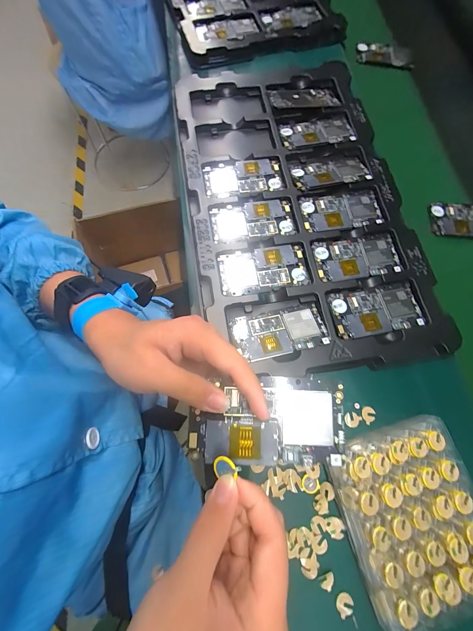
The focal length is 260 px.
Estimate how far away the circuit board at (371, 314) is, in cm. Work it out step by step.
Edge pixels: (332, 319), (420, 304)
Physical span ≈ 12.3 cm
Span in the image = √((420 - 332)² + (319 - 304)²) = 89 px
Distance = focal length · physical span / span in the image = 260 · 12.3 / 89 = 35.9 cm
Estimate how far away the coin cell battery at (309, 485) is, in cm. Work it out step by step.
Edge pixels: (307, 474), (307, 493)
Physical span ≈ 2.3 cm
Span in the image = 493 - 474 = 19 px
Distance = focal length · physical span / span in the image = 260 · 2.3 / 19 = 31.5 cm
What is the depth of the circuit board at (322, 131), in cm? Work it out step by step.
Edge pixels: (280, 138), (352, 128)
Physical span ≈ 12.7 cm
Span in the image = √((352 - 280)² + (138 - 128)²) = 73 px
Distance = focal length · physical span / span in the image = 260 · 12.7 / 73 = 45.2 cm
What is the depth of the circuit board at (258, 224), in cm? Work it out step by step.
Edge pixels: (210, 225), (293, 215)
Physical span ≈ 12.8 cm
Span in the image = √((293 - 210)² + (225 - 215)²) = 84 px
Distance = focal length · physical span / span in the image = 260 · 12.8 / 84 = 39.6 cm
